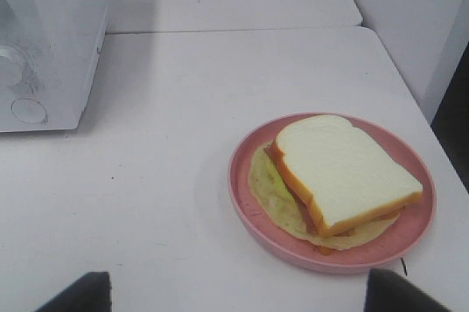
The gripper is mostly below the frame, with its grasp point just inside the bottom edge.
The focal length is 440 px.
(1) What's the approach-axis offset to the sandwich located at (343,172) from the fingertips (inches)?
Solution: Approximately 11.4 inches.
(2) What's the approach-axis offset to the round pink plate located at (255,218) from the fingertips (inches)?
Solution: Approximately 11.9 inches.
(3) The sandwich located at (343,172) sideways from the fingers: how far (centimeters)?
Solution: Right: 10.6 centimeters.
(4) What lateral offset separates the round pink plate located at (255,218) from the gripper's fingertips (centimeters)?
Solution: Right: 2.5 centimeters.
